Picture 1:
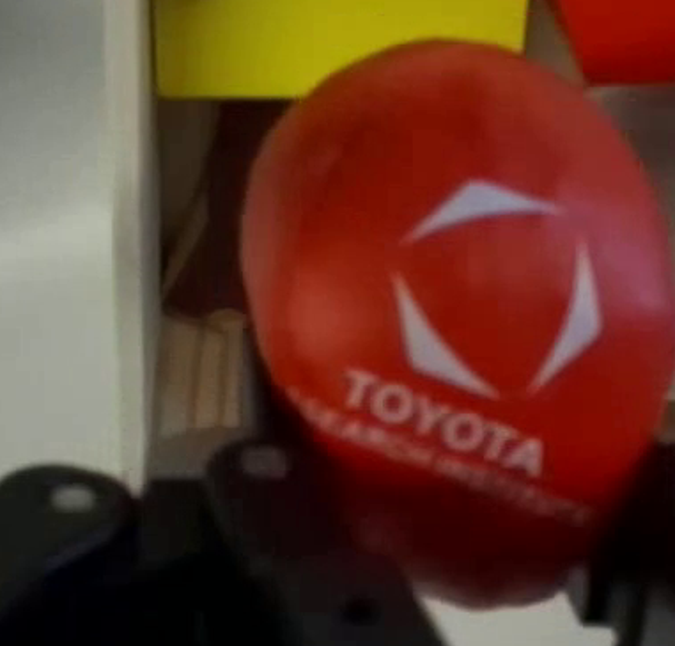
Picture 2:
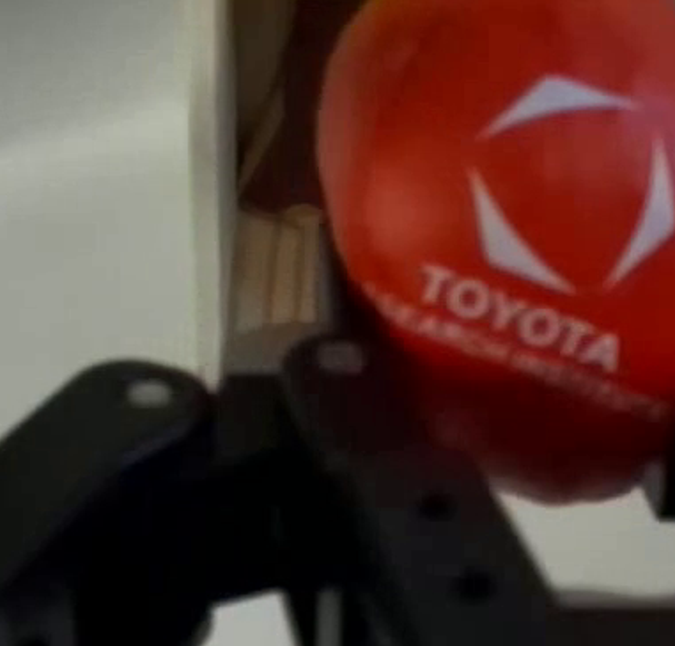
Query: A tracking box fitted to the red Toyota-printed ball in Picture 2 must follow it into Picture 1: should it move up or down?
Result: down
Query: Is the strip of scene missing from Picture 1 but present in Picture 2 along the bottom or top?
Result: bottom
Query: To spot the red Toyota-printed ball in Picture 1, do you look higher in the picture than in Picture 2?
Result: no
